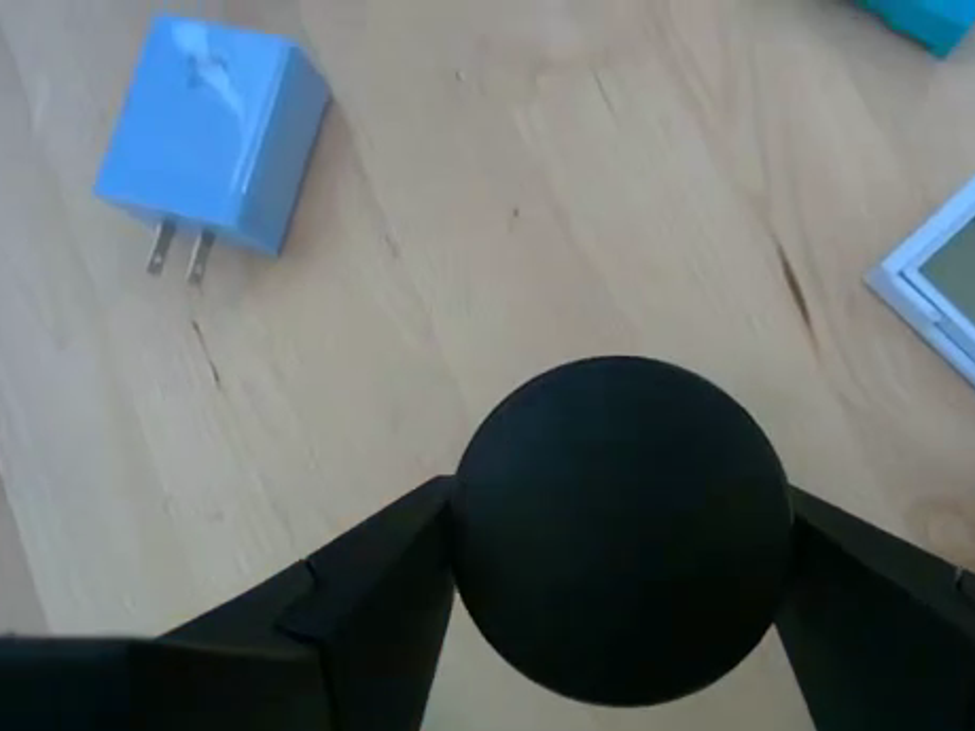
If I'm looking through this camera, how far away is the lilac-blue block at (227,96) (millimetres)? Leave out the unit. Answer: 186
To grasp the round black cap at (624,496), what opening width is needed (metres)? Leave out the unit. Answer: 0.044
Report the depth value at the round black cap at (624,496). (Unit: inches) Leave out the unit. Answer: 3.4
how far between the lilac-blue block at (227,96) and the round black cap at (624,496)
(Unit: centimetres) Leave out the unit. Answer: 16.7
